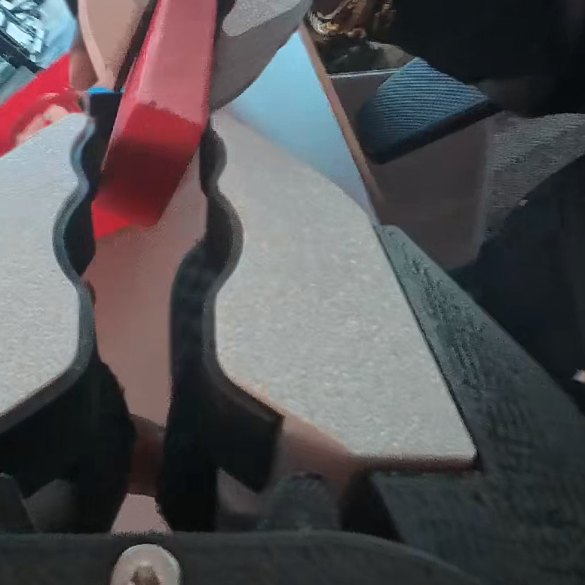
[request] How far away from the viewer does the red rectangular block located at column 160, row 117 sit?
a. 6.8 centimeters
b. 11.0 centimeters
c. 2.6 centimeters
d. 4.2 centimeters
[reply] b
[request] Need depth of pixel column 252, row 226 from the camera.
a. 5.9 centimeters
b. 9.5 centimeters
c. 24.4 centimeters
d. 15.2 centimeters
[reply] b
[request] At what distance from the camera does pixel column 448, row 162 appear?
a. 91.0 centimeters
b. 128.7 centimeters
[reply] a
